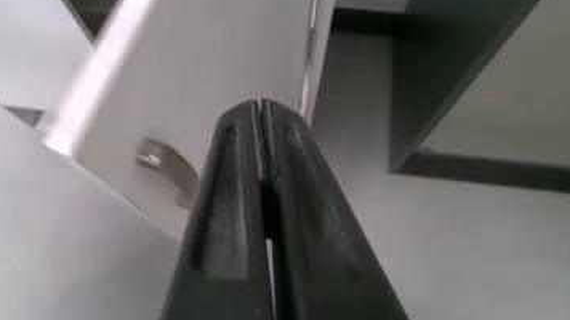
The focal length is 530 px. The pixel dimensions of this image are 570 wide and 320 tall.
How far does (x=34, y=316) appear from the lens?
1.034m

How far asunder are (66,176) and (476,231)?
0.822m

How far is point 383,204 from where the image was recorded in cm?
106.3

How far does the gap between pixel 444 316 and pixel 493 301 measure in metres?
0.094

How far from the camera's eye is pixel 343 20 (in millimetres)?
1145

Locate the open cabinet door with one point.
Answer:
(192, 13)

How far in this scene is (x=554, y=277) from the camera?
102.2 centimetres

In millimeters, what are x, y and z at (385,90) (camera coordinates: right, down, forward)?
(205, -149, 1129)

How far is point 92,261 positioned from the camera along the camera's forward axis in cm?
104.7

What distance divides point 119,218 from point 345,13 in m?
0.646

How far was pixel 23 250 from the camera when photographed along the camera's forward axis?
41.48 inches

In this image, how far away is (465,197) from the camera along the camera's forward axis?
1.051 meters

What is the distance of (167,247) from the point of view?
1.038 meters

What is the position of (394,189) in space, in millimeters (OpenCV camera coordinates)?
(213, 57, 1077)
